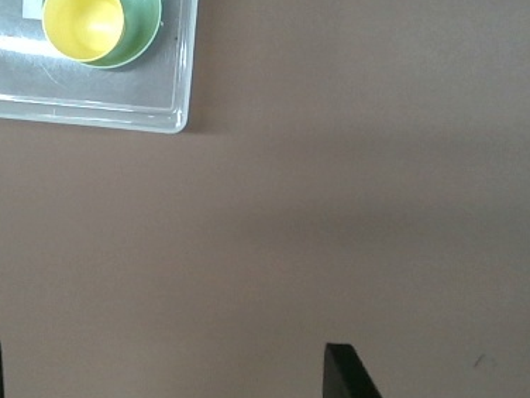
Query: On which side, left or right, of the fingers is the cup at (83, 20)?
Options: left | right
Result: left
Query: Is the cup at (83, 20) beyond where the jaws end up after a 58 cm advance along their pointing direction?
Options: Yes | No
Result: No
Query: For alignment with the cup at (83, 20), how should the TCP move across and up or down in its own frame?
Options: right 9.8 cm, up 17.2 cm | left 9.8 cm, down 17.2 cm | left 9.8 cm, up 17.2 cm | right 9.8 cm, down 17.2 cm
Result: left 9.8 cm, up 17.2 cm
